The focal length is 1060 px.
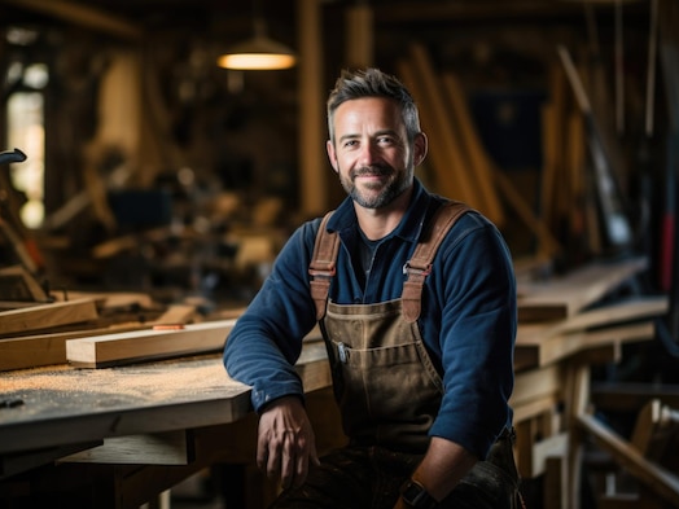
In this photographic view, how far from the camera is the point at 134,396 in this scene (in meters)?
2.35

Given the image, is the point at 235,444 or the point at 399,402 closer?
the point at 399,402

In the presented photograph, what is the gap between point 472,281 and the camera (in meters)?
2.55

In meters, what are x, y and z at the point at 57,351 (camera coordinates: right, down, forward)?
(-0.77, 0.27, 2.89)

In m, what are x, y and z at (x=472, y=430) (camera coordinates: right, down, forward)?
(0.30, 0.40, 2.38)

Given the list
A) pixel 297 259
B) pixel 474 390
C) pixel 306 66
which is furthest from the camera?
pixel 306 66

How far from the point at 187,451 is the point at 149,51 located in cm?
1066

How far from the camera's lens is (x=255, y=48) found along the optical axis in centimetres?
656

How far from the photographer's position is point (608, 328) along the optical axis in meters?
4.76

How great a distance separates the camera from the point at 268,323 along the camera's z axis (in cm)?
282

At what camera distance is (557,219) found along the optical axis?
26.3 feet

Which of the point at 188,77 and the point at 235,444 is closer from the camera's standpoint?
the point at 235,444

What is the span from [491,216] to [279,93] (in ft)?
14.0

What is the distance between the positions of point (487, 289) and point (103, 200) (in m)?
8.14

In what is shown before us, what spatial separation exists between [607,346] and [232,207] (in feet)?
20.9

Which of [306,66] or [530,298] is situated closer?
[530,298]

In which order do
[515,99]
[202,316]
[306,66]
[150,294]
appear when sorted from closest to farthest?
1. [202,316]
2. [150,294]
3. [306,66]
4. [515,99]

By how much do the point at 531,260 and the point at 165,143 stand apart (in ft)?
22.1

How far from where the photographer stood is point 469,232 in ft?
8.59

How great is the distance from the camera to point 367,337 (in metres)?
2.71

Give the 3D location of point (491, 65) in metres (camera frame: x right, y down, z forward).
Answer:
(1.63, -2.03, 11.38)

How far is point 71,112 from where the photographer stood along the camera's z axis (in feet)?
37.9

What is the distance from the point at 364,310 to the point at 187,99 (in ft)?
32.8
